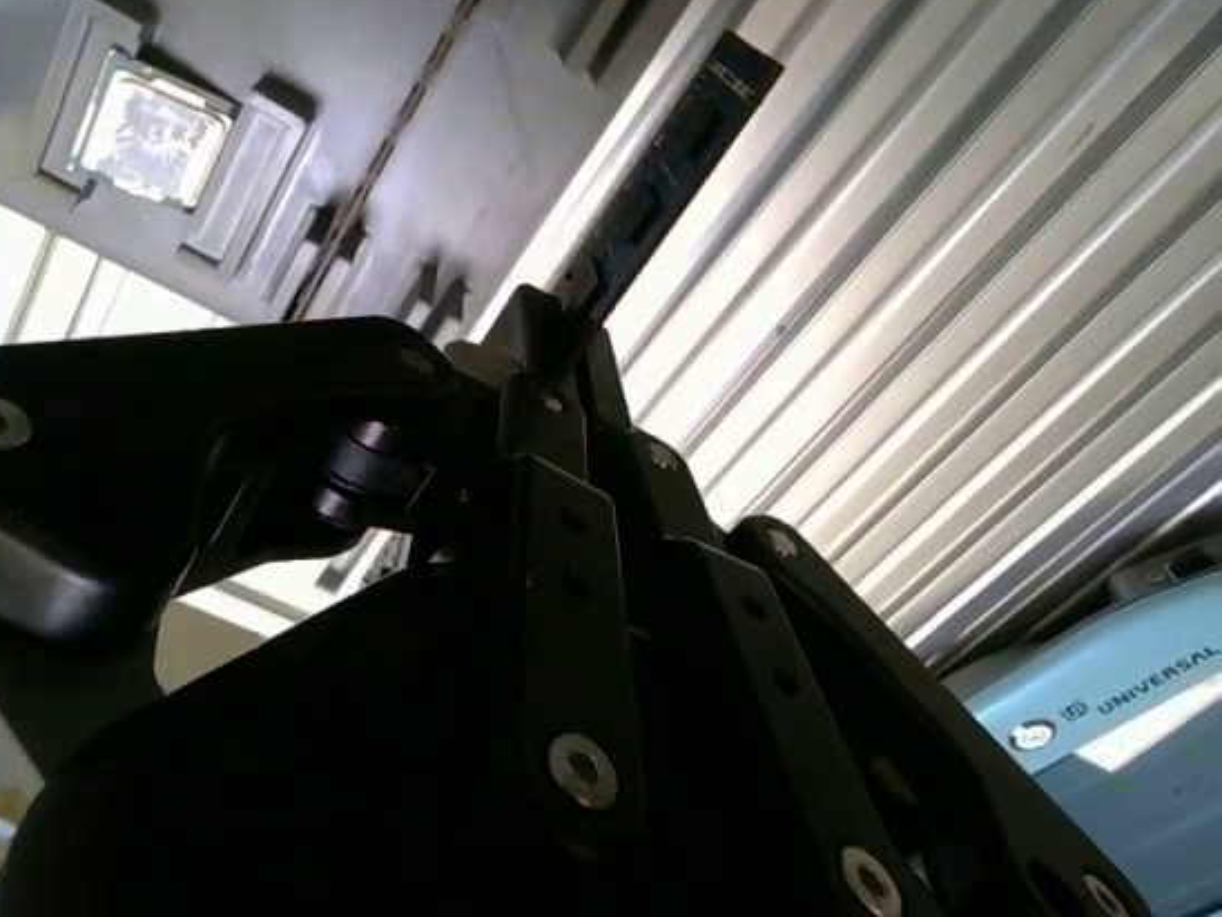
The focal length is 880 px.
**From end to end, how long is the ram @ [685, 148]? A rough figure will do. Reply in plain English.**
I'd guess 5 cm.

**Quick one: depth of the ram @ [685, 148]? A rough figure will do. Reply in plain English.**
The depth is 14 cm.

